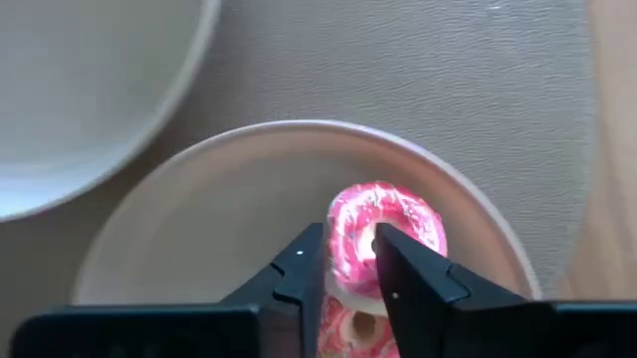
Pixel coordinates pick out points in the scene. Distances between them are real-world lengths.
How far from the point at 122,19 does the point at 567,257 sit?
20.1cm

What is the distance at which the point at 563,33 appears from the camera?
0.408ft

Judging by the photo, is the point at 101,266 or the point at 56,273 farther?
the point at 56,273

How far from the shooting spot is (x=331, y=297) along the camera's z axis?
10.4 cm

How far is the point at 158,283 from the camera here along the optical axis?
0.13 meters

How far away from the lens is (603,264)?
130 mm

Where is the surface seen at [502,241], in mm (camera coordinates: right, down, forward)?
(72, 25, 130)

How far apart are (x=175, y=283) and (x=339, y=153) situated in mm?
85

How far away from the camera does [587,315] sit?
0.04m

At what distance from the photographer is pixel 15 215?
11.5 cm

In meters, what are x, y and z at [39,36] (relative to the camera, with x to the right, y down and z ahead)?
(-0.120, -0.060, 0.134)

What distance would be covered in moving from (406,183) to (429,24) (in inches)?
2.53

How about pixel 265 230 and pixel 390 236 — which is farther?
pixel 265 230

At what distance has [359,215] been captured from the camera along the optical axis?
4.09 inches

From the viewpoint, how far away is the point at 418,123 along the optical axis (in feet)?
0.43

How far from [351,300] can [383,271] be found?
0.01 m

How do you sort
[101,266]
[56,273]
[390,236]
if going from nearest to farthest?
[390,236]
[101,266]
[56,273]

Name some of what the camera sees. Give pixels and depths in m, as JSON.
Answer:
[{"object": "pink donut", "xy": [407, 210], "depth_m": 0.105}, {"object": "plate", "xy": [199, 219], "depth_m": 0.129}]
